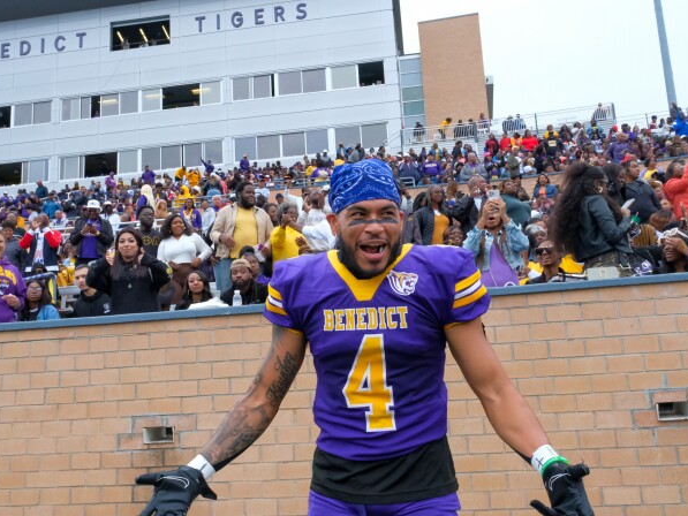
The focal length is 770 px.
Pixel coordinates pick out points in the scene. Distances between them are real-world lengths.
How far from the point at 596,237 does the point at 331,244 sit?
144 inches

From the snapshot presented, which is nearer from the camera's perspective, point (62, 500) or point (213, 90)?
point (62, 500)

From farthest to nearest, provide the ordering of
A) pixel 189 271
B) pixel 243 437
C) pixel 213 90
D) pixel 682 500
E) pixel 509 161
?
pixel 213 90 → pixel 509 161 → pixel 189 271 → pixel 682 500 → pixel 243 437

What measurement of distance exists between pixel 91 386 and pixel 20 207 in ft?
70.4

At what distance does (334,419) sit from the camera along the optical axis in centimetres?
290

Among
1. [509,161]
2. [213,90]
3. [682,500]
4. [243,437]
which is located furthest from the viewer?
[213,90]

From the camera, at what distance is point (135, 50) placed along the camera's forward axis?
3749 centimetres

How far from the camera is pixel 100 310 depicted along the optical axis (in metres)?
8.01

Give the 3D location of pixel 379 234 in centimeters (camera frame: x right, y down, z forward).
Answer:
(13, -9, 291)

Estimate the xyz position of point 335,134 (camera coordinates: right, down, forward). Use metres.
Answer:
(-0.38, -5.62, 34.93)

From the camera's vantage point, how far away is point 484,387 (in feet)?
9.74

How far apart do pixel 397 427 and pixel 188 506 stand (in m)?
0.80

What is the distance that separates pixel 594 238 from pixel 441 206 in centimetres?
370

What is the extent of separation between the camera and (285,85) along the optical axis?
35768 millimetres

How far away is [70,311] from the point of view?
9.82m

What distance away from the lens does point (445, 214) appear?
10278 millimetres

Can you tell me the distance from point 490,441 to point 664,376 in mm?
1342

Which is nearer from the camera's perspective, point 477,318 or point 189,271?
point 477,318

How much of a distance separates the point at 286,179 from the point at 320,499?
82.5 ft

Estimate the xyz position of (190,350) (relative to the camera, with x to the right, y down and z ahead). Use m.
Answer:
(-1.26, 0.76, 6.27)

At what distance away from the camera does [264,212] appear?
398 inches

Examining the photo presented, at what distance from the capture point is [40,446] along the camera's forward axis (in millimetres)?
6263

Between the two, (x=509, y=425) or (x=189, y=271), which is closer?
(x=509, y=425)
